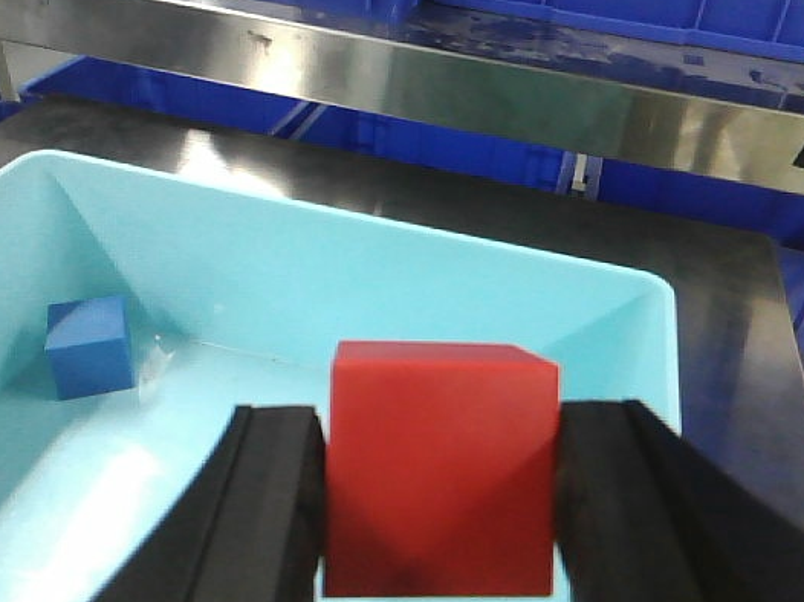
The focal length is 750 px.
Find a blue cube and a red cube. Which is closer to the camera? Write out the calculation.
Blue cube: at (87, 344), depth ≈ 36.2 cm
Red cube: at (442, 459), depth ≈ 10.7 cm
Compare the depths: 10.7 < 36.2
Answer: red cube
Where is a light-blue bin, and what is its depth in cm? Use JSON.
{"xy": [664, 307], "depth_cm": 32.7}
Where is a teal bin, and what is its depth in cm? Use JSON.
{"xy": [375, 281], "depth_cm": 37.3}
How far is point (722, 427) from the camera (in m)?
0.408
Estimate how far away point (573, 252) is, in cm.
52.9
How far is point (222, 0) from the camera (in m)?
0.595
